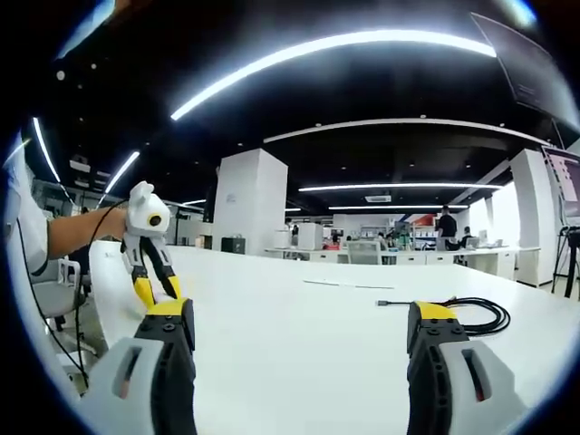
[request] What distance is there between the point at [365, 131] and the point at [268, 83]?
(A) 1.85 metres
(B) 3.75 metres
[reply] (A)
[request] Which is nearer to the camera, would you say: the point at [289, 196] or the point at [229, 111]?
(A) the point at [229, 111]
(B) the point at [289, 196]
[reply] (A)
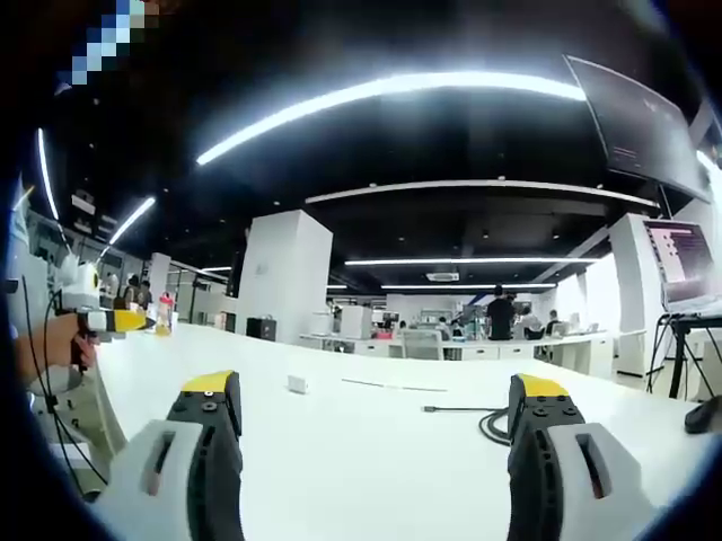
[request] What distance is there between the point at [424, 162] and the point at [225, 231]?
(A) 7.71 metres
(B) 4.08 metres
[reply] (B)
[request] Which is nearer to the camera, would you say: the point at [424, 162] or the point at [333, 240]?
(A) the point at [424, 162]
(B) the point at [333, 240]
[reply] (A)
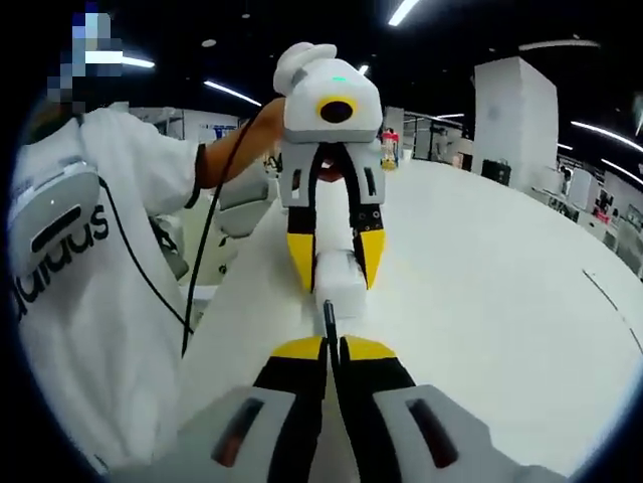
[request] What distance is there between the point at [178, 155] and the point at [503, 324]?
(A) 0.48 metres
(B) 0.27 metres
[reply] (A)
[request] Which is nearer to the camera, would you say: the point at [503, 324] or the point at [182, 204]?
(A) the point at [503, 324]
(B) the point at [182, 204]
[reply] (A)
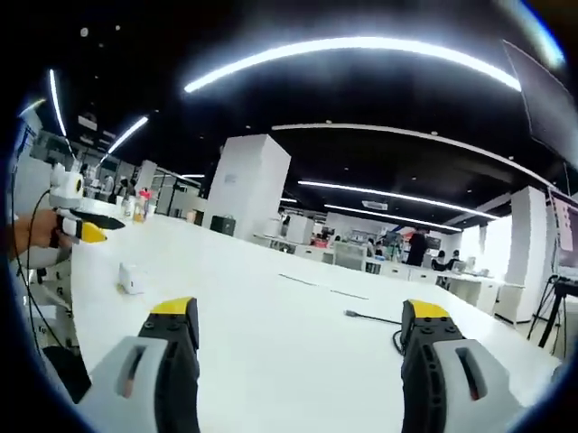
[request] What distance is there between the point at [290, 262] and the point at [222, 371]?
(A) 0.26 metres
(B) 0.45 metres
(C) 0.80 metres
(D) 0.15 metres
[reply] (C)
[request] Which is nearer to the camera, would you say: the point at [274, 95] or the point at [222, 371]?
(A) the point at [222, 371]
(B) the point at [274, 95]
[reply] (A)
